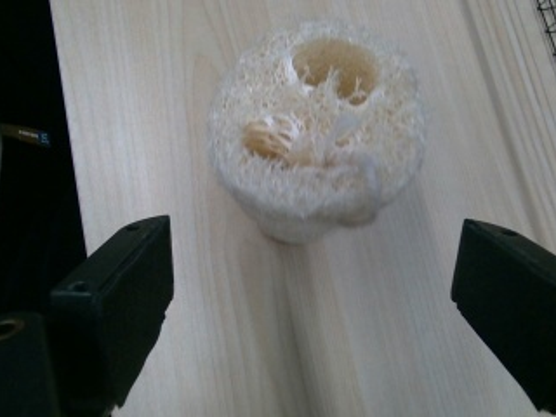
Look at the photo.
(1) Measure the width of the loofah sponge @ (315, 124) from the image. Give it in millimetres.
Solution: About 59 mm
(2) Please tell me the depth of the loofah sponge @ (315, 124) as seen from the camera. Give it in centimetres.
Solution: About 10.0 cm
